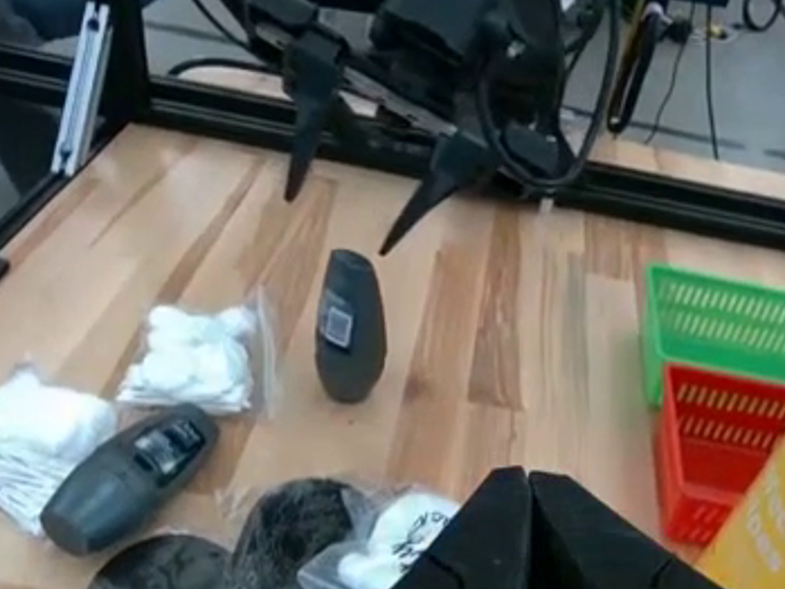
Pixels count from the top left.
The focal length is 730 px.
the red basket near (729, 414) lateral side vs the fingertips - Right
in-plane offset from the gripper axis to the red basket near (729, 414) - 6.8 in right; 5.8 in down
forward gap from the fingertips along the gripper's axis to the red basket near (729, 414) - 14.1 in
